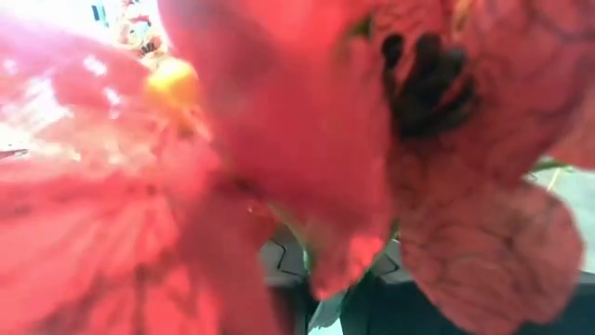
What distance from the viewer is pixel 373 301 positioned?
6.0 centimetres
